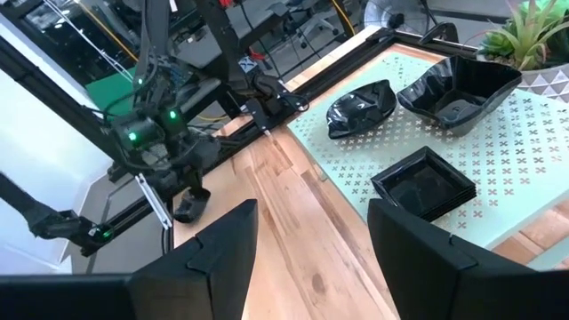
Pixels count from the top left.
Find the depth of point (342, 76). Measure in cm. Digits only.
76.2
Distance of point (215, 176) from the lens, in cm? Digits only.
73.7
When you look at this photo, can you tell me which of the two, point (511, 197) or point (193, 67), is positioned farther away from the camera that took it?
point (193, 67)
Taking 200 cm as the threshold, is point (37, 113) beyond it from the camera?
yes
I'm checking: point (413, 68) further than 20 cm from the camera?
yes
